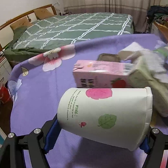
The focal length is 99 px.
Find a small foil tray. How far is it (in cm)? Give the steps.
Pixel: (108, 57)
Endpoints: (98, 56), (120, 58)
Span in pixels = √((120 − 98)² + (58 − 56)²) = 22 px
Actual span ≈ 5.7 cm
Depth = focal length × actual span ÷ span in pixels = 99 × 5.7 ÷ 22 = 25.7 cm
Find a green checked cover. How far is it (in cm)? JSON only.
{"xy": [71, 25], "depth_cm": 120.7}
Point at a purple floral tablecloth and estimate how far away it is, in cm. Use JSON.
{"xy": [39, 96], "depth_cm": 21.2}
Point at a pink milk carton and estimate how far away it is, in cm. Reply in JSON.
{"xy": [98, 74], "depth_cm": 18.3}
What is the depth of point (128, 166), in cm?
11.0
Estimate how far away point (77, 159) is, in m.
0.124
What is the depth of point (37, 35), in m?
1.100
